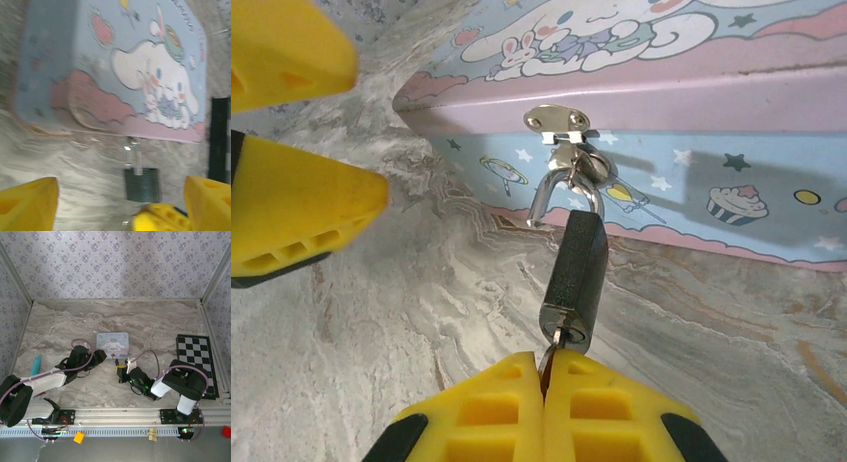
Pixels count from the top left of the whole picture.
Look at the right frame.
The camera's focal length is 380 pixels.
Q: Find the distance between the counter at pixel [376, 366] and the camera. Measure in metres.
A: It's 0.176 metres away.
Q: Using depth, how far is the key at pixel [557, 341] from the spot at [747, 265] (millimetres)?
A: I'd say 80 millimetres.
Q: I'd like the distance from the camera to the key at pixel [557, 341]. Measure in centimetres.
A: The key at pixel [557, 341] sits about 8.8 centimetres away.
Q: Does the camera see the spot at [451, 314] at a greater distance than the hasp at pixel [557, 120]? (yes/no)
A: yes
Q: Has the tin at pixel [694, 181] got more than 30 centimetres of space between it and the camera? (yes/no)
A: no
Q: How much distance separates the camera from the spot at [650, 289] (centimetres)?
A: It's roughly 13.9 centimetres from the lens.
